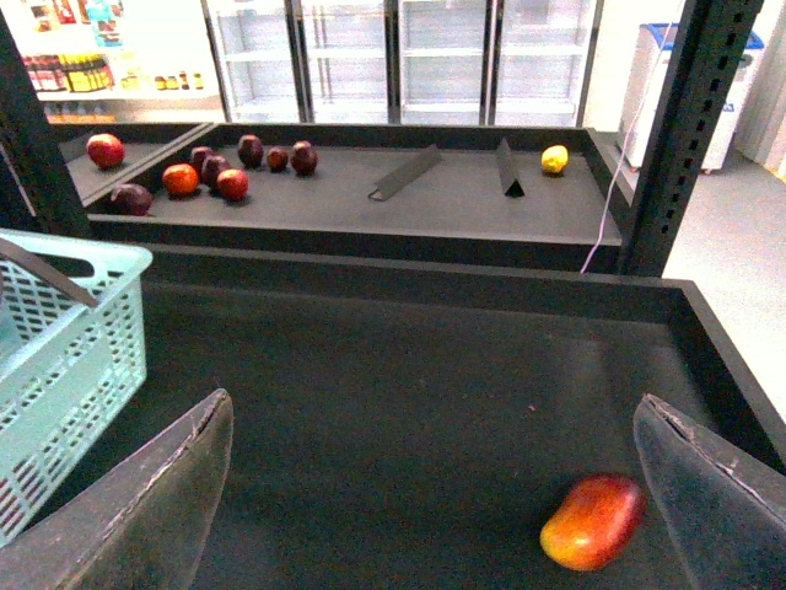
To bring the fingertips to the red blush, the gripper must move 17.4cm to the right, 33.0cm down and 20.9cm forward.
